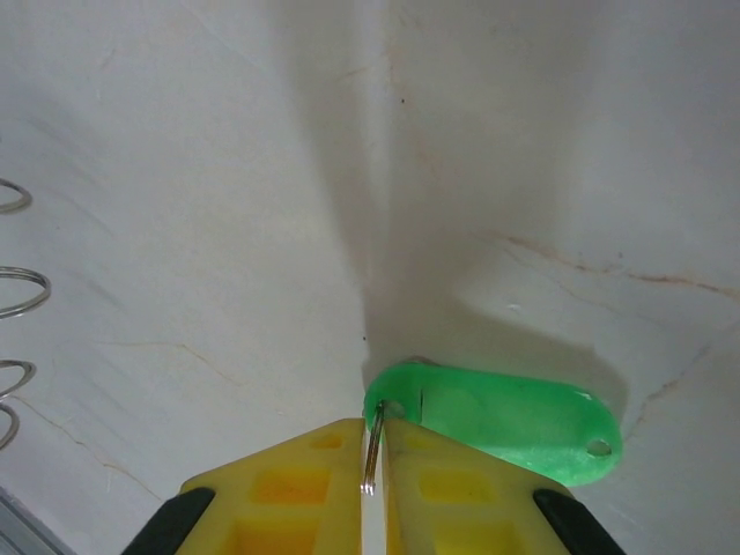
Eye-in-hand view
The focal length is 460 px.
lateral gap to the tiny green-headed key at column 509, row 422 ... right by 26 millimeters
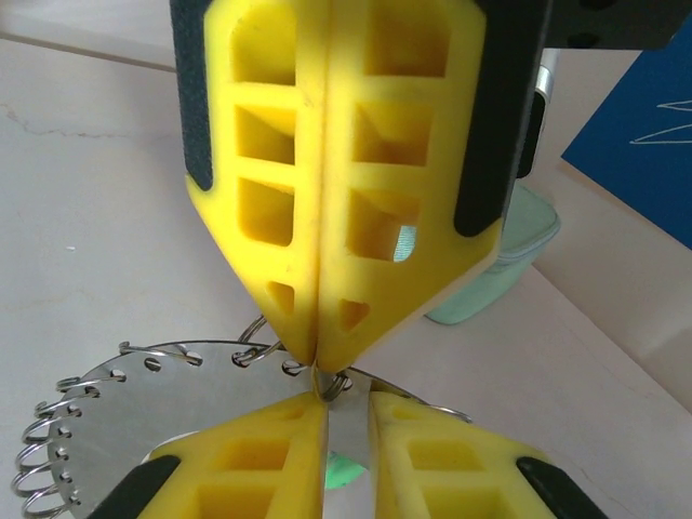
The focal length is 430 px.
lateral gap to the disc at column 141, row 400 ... left by 50 millimeters
